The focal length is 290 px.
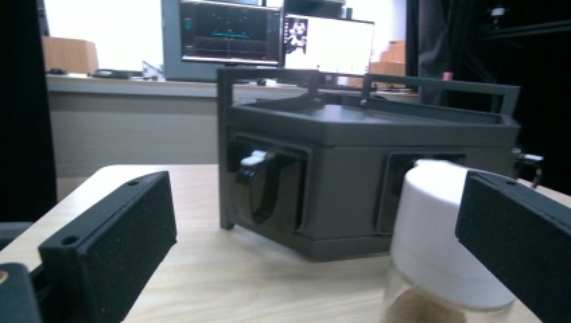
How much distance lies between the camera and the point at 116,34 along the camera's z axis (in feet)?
10.29

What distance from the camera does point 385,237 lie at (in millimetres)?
271

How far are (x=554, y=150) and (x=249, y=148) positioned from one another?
150.2 cm

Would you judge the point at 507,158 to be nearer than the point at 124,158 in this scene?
Yes

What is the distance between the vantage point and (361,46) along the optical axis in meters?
1.90

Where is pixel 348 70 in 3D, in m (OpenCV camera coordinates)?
(0.415, -0.608, 1.940)

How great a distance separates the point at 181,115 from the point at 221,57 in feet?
1.71

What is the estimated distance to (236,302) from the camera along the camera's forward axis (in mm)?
222

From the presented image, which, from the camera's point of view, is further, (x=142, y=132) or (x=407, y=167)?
(x=142, y=132)

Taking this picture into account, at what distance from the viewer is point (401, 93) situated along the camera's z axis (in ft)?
6.05

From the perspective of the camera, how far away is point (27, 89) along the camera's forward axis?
1050 mm

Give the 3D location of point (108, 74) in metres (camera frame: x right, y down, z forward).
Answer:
(-0.886, -0.438, 1.455)

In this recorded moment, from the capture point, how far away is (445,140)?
0.26 metres

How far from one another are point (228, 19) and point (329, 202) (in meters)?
1.81

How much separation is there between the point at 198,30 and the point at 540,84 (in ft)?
5.73

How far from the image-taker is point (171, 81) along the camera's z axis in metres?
1.61

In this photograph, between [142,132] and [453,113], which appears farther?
[142,132]
